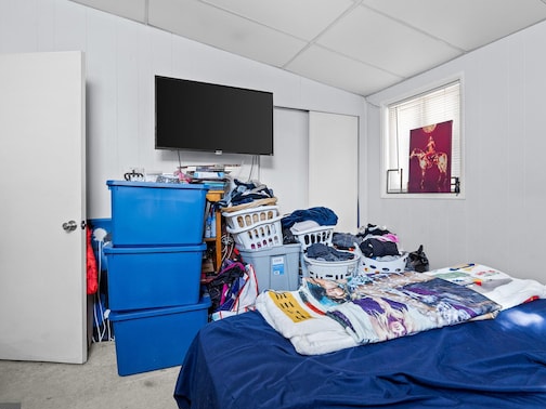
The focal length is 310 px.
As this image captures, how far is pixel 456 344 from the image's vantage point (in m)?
0.98

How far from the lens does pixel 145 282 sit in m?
1.89

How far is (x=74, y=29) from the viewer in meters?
2.43

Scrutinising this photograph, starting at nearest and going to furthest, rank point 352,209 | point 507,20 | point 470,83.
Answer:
point 507,20, point 470,83, point 352,209

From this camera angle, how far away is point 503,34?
1970mm

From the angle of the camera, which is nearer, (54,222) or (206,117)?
(54,222)

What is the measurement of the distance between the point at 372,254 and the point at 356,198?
1.19 m

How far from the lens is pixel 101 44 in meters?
2.50

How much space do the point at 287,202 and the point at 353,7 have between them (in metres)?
1.76

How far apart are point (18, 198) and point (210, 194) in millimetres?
1177

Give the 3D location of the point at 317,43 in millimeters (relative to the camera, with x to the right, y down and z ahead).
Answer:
(379, -1332, 2490)

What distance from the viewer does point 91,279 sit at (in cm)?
217

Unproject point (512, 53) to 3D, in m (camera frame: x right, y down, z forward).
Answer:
(1.63, -1.02, 1.95)

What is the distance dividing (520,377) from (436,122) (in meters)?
2.27

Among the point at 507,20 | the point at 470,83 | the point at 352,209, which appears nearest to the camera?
the point at 507,20

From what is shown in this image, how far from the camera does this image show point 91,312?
2.30 metres

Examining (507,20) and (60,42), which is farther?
(60,42)

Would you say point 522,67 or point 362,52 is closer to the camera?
point 522,67

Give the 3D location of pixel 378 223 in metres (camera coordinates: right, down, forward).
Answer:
(1.12, 0.20, 3.19)

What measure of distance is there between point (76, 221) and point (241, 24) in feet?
6.06

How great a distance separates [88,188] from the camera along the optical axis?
8.16 feet

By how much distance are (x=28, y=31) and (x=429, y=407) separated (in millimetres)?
3210

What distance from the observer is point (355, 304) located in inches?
44.3
